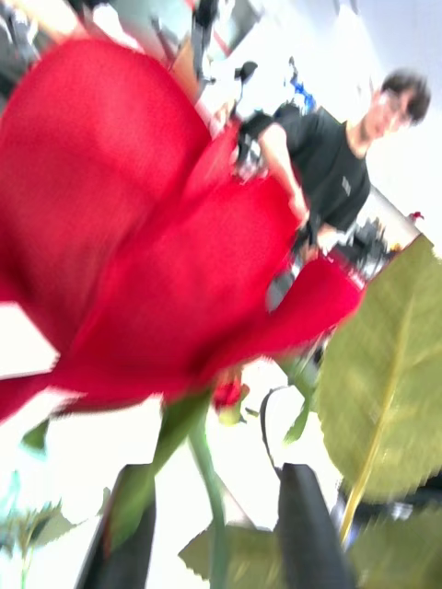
How much distance separates the camera from the surface at 395,191?

Roughly 4.52 meters

How much distance separates the camera from the surface at 383,209?

Roughly 4.65 meters

How much distance separates the camera from the surface at 427,55?

Roughly 3.13 meters

How much distance separates the camera from the surface at 238,461?

Roughly 0.67 meters

How much distance separates the camera from the surface at 424,144?

Roughly 4.04 meters

How much distance separates the camera from the surface at 145,5?

Roughly 3.92 meters

What's the depth of the surface at 393,180 in this frame?

Roughly 4.47 meters

Checking: how far is the surface at 395,191 from the surface at 145,5?

Roughly 3.62 meters

